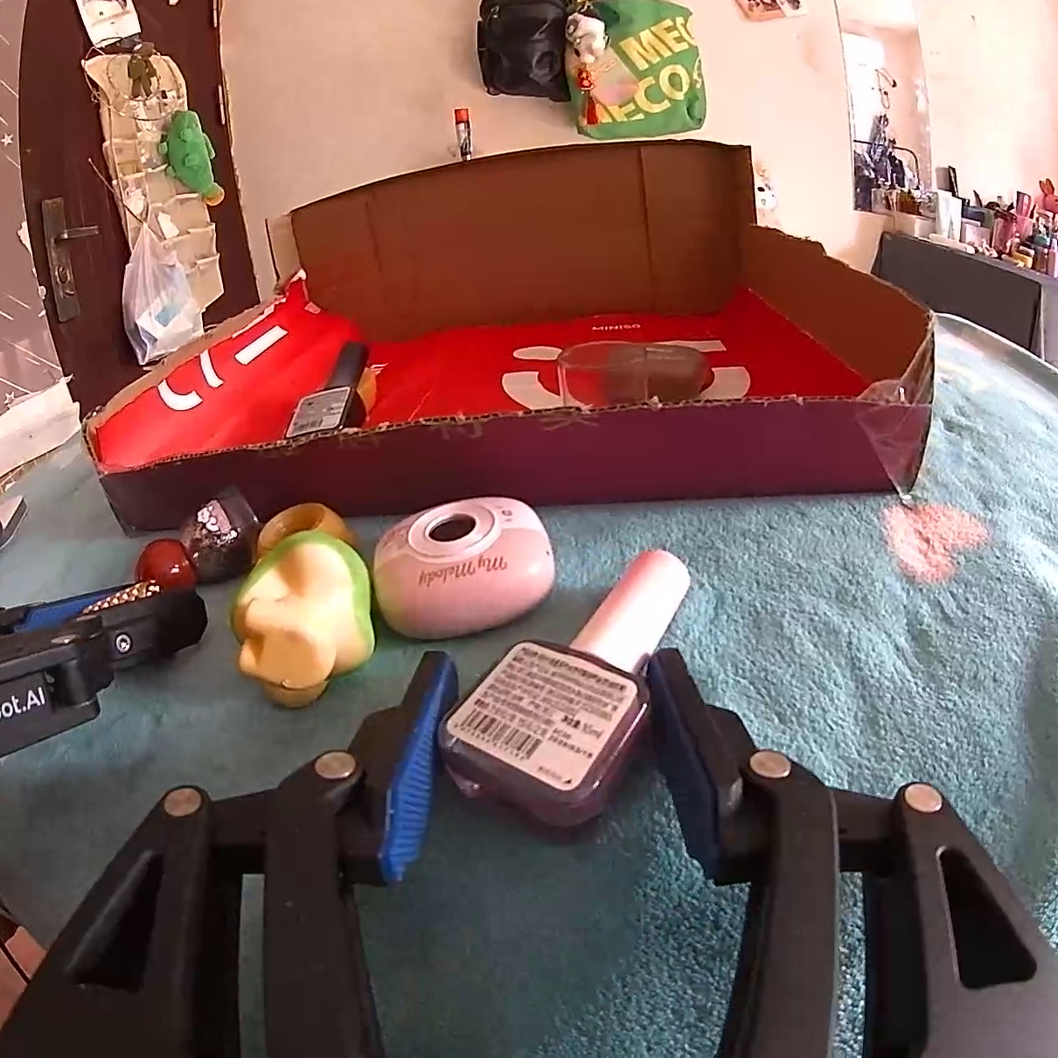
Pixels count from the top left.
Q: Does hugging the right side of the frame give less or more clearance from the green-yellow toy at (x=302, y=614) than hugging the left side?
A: more
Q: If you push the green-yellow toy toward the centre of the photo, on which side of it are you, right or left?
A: left
